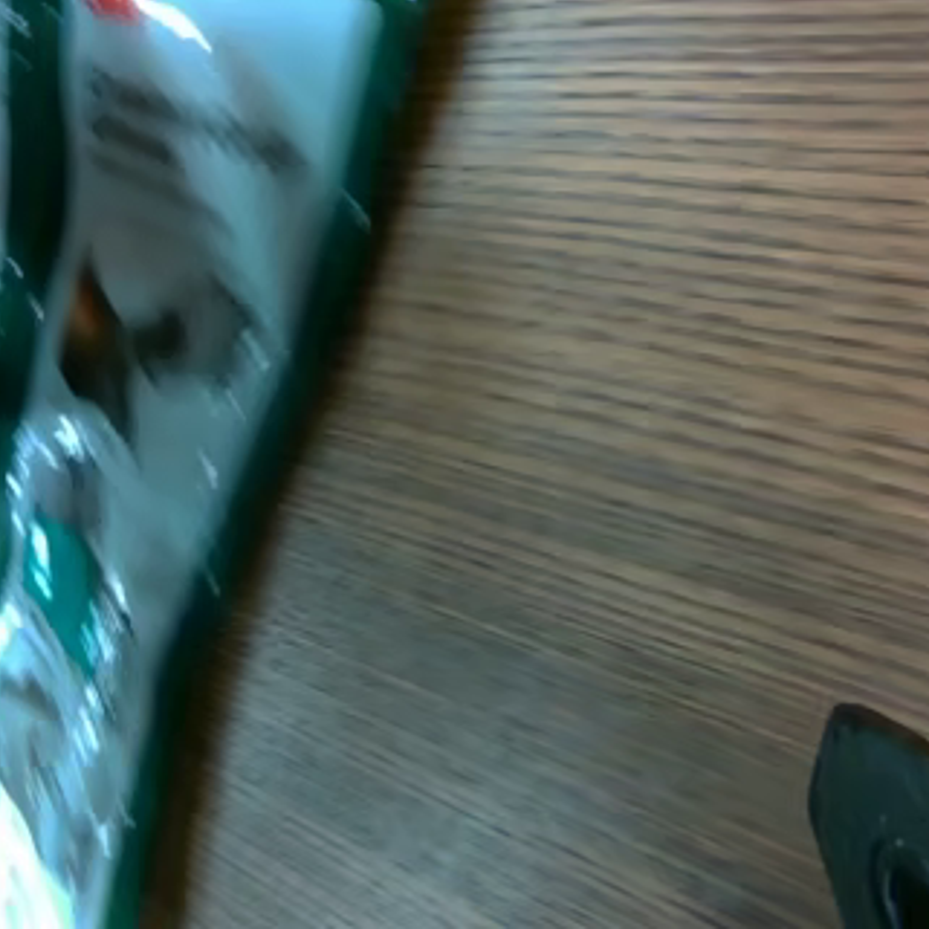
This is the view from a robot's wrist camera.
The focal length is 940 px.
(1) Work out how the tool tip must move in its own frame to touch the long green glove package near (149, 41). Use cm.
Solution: Left 3.8 cm / up 6.1 cm / forward 10.5 cm.
